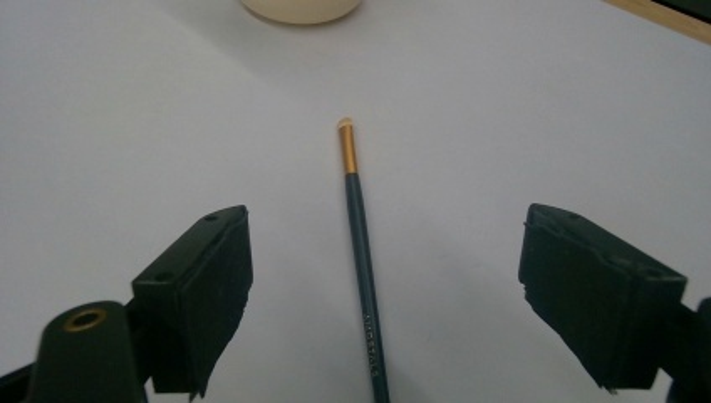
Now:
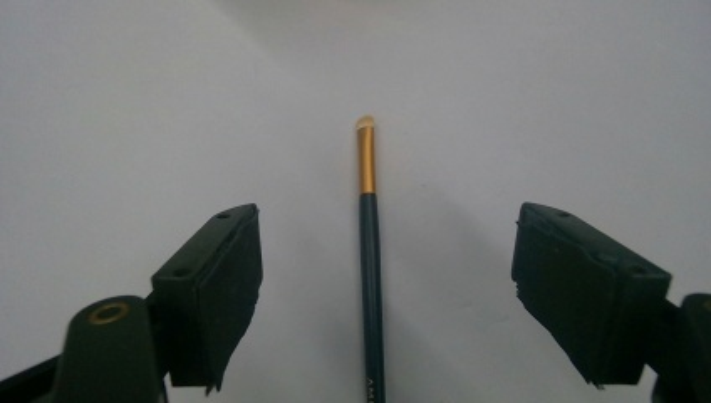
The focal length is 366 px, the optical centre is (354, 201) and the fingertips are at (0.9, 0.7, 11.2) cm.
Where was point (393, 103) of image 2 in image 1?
[367, 108]
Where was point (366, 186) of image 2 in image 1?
[349, 168]
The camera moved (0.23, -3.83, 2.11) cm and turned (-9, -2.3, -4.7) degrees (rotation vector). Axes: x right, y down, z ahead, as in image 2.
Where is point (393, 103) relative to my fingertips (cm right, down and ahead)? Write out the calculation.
Same point in image 1: (367, 108)
Lens distortion: small
Without the rotation = (367, 108) rotated by (9, 2.3, 4.7) degrees = (393, 46)
Parallax in y = 46 − 103 = -57 px
Pixels from centre = 46 − 201 = -155 px
Depth = (focal length × move down − pixels from centre × move ahead) ÷ parallax = (366 × (-3.83) − (-155) × 2.11) ÷ (-57) = (-1401.78 − (-327.05)) ÷ (-57) = -1074.73 ÷ (-57) = 18.9 cm
Right of the camera = (x − centre x) × depth ÷ focal length = (393 − 354) × 18.9 ÷ 366 = 2.0 cm
Down from the camera = (y − centre y) × depth ÷ focal length = (103 − 201) × 18.9 ÷ 366 = -5.1 cm
Offset = (right, down, depth) − fingertips = (2.0, -5.1, 18.9) − (0.9, 0.7, 11.2) = (1.1, -5.8, 7.7) cm
Would the fingertips close on that exact spot? no
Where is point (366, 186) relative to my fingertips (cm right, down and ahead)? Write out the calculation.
Same point in image 1: (349, 168)
Lens distortion: small
Without the rotation = (349, 168) rotated by (9, 2.3, 4.7) degrees = (369, 109)
Parallax in y = 109 − 186 = -77 px
Pixels from centre = 109 − 201 = -92 px
Depth = (focal length × move down − pixels from centre × move ahead) ÷ parallax = (366 × (-3.83) − (-92) × 2.11) ÷ (-77) = (-1401.78 − (-194.12)) ÷ (-77) = -1207.66 ÷ (-77) = 15.7 cm
Right of the camera = (x − centre x) × depth ÷ focal length = (366 − 354) × 15.7 ÷ 366 = 0.5 cm
Down from the camera = (y − centre y) × depth ÷ focal length = (186 − 201) × 15.7 ÷ 366 = -0.6 cm
Offset = (right, down, depth) − fingertips = (0.5, -0.6, 15.7) − (0.9, 0.7, 11.2) = (-0.4, -1.3, 4.5) cm
Would the fingertips close on that exact spot? no
